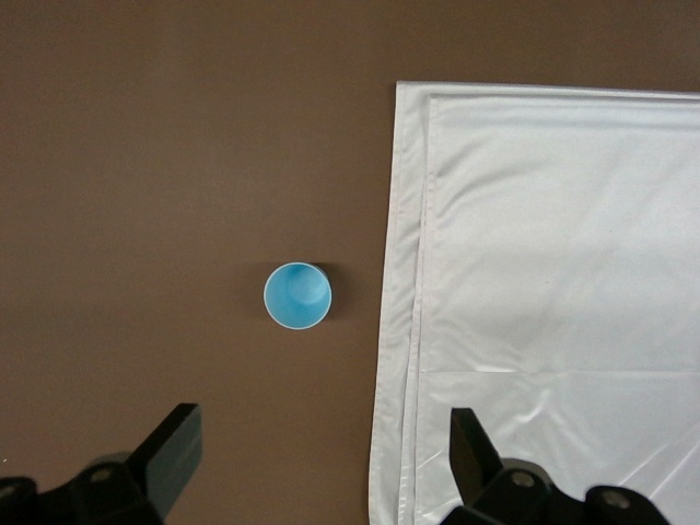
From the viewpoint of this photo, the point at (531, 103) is 52.0 cm away.
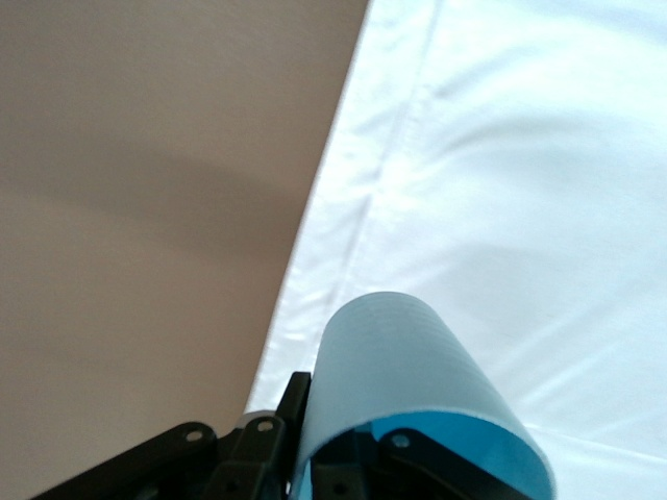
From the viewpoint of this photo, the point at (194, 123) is 28.3 cm away.
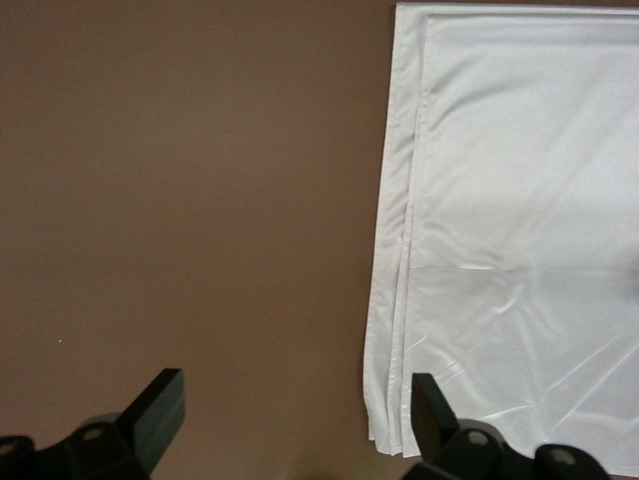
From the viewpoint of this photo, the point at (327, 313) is 61.7 cm away.
